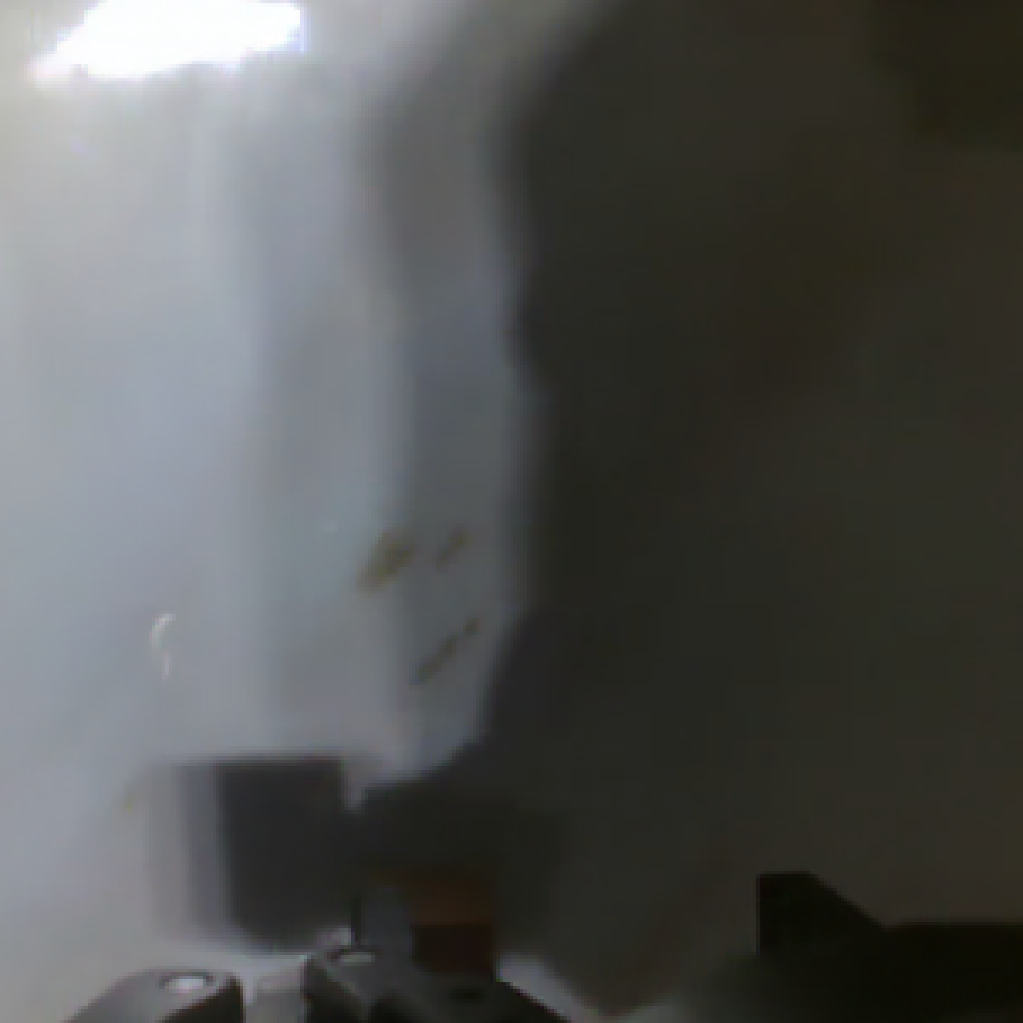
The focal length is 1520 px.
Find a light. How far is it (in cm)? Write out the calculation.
Position in the image: (160, 28)
Edge pixels: (69, 33), (302, 33)
Size in pixels = 302 - 69 = 233 px
Physical size ≈ 3.2 cm
Depth = focal length · physical size / size in pixels = 1520 · 3.2 / 233 = 20.9 cm
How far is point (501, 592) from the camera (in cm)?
22.8
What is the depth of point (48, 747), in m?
0.234
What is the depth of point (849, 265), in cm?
21.7
